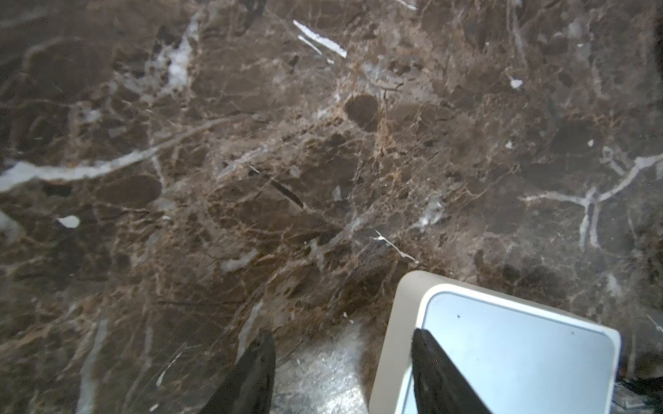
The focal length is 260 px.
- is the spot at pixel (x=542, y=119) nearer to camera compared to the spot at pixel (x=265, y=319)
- No
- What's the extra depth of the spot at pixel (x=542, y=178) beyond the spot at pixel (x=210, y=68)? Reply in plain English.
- Depth-wise, the spot at pixel (x=542, y=178) exceeds the spot at pixel (x=210, y=68) by 27 millimetres.
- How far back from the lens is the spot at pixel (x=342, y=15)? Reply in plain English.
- The camera sees the spot at pixel (x=342, y=15) at a depth of 115 millimetres.
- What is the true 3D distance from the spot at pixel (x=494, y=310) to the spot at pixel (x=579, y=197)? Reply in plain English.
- A straight line from the spot at pixel (x=494, y=310) to the spot at pixel (x=579, y=197) would be 91 millimetres long.
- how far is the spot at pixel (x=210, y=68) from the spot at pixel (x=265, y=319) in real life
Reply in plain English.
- A straight line from the spot at pixel (x=265, y=319) to the spot at pixel (x=210, y=68) would be 100 millimetres long.
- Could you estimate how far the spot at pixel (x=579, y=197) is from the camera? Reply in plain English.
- The distance from the camera to the spot at pixel (x=579, y=197) is 137 millimetres.
